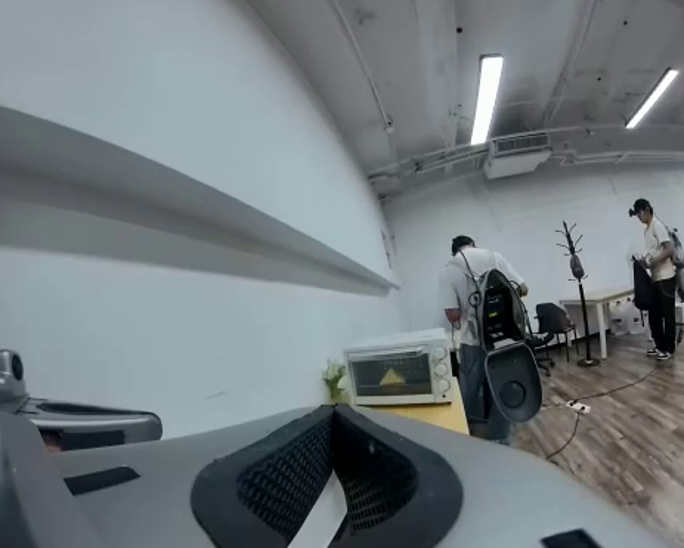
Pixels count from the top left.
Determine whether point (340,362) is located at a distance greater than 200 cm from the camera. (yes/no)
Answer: No.
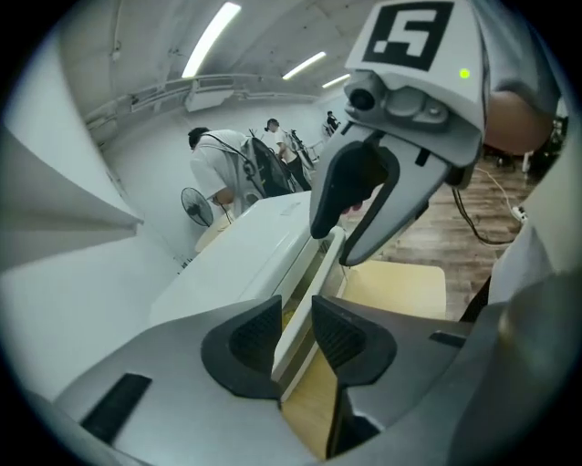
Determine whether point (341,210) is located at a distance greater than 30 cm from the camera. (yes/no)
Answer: No.
